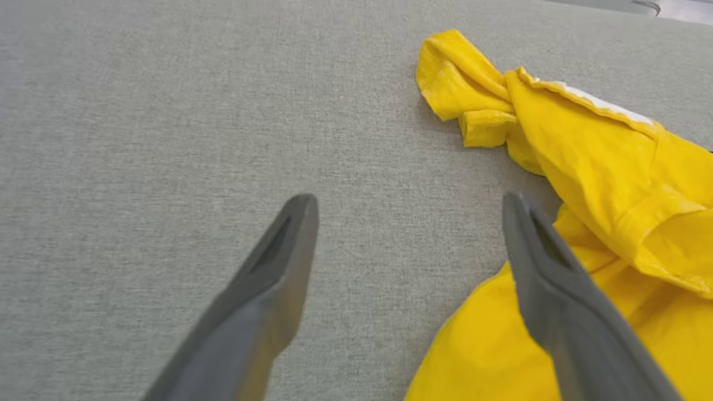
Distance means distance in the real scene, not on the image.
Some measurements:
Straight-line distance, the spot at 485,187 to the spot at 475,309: 7.8 cm.
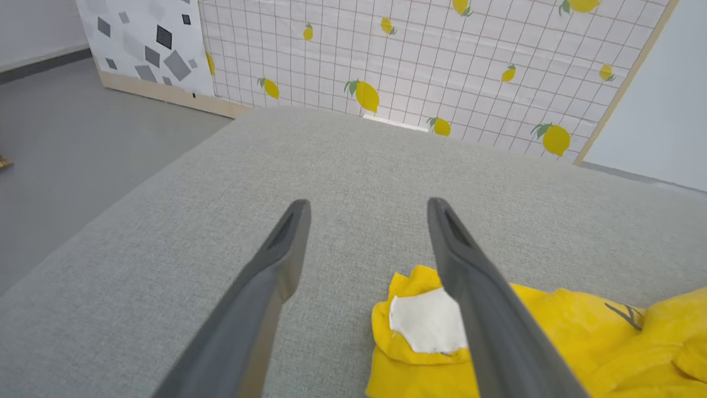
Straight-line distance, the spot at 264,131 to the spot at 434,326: 32.5 cm.
